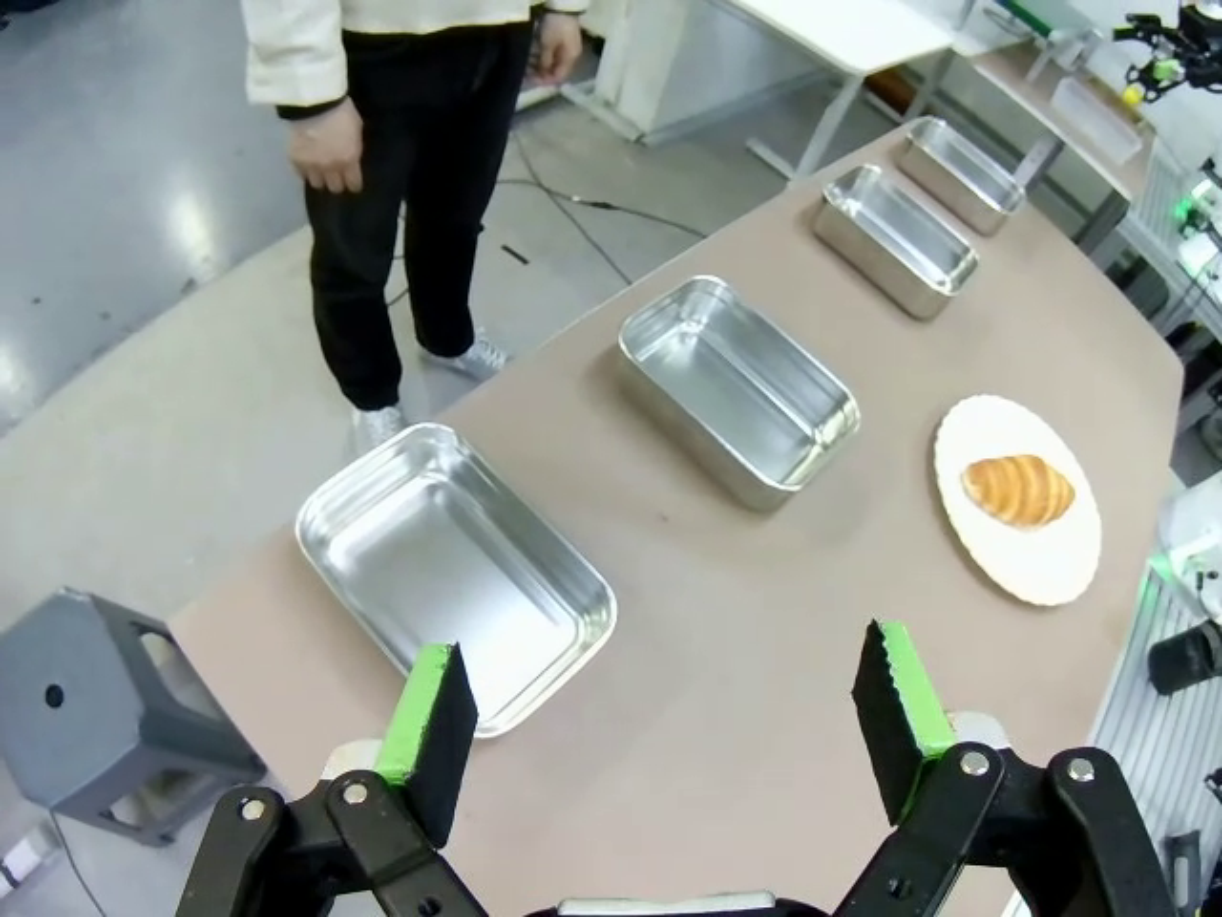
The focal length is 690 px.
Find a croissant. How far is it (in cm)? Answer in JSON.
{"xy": [1024, 491], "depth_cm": 56.5}
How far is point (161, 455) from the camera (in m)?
1.345
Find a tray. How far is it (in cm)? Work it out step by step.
Pixel: (745, 400)
Edge pixels: (644, 308), (819, 467)
Size in the image = sqrt((819 - 644)**2 + (467 - 308)**2) = 236 px
Physical size ~ 19.1 cm
Depth = focal length * physical size / size in the image = 690 * 19.1 / 236 = 55.8 cm
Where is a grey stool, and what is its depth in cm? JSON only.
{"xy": [96, 726], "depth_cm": 69.4}
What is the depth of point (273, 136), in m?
1.833
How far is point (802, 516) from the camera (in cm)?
53.9
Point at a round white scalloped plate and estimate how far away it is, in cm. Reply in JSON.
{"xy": [1045, 564], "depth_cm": 56.4}
